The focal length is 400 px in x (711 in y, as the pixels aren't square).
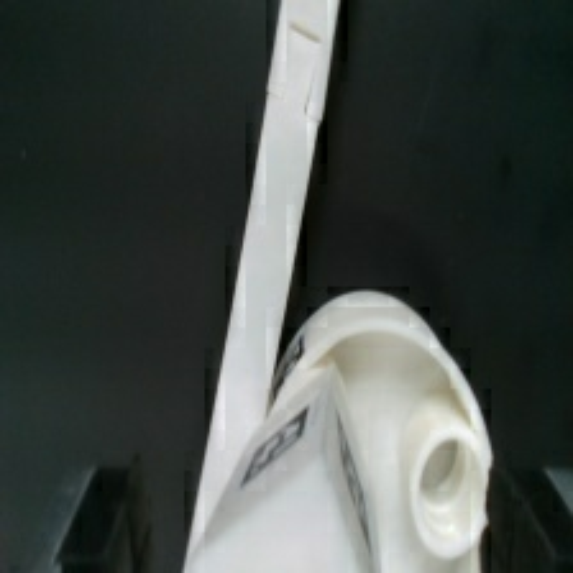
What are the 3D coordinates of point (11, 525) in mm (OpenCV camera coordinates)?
(-141, 69, 203)

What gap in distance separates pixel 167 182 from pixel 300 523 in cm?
12.5

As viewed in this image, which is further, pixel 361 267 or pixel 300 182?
pixel 361 267

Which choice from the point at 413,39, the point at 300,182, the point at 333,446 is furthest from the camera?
the point at 413,39

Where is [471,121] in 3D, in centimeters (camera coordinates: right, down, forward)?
(8.1, -4.1, 18.2)

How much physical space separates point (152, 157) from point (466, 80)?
14.3cm

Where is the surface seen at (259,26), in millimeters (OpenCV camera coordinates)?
(-14, -64, 180)

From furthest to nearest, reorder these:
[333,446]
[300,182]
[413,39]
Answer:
[413,39]
[300,182]
[333,446]

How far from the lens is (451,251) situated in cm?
18.8

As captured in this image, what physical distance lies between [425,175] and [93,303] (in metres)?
0.159

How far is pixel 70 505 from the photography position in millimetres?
72

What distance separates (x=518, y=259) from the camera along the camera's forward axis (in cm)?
18.7

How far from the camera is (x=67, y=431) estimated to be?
7.81 inches

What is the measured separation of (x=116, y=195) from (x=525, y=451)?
20.6 centimetres

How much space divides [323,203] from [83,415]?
130 millimetres

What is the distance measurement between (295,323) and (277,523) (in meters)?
0.102

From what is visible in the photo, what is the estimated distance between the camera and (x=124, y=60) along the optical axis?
18.2 cm

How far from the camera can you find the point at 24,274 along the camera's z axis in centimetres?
19.2

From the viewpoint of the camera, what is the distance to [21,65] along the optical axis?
0.183 metres

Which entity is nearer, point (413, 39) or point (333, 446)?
point (333, 446)

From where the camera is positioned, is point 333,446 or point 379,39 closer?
point 333,446

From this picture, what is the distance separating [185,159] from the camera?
7.32 inches

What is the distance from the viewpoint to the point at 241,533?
0.094 m
